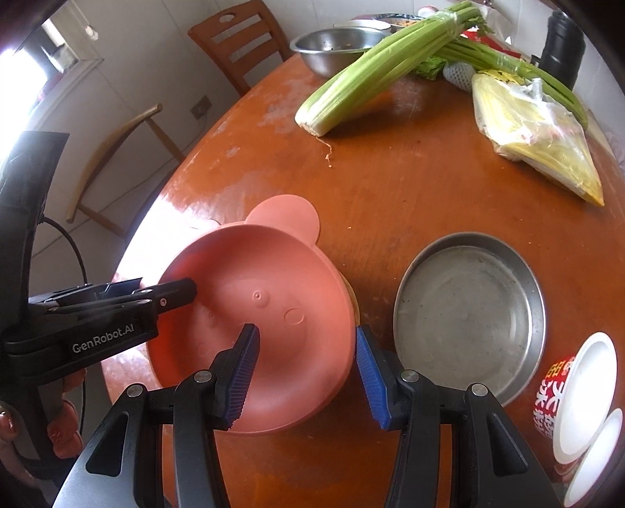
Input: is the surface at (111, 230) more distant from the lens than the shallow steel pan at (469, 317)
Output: Yes.
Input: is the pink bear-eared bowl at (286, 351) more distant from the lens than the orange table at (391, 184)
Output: No.
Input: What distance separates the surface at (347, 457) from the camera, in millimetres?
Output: Maybe 139 mm.
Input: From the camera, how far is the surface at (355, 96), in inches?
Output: Around 7.8 in.
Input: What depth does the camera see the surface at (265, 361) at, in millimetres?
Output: That's 150 mm.
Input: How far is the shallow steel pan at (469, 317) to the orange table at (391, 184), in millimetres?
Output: Approximately 136 mm.
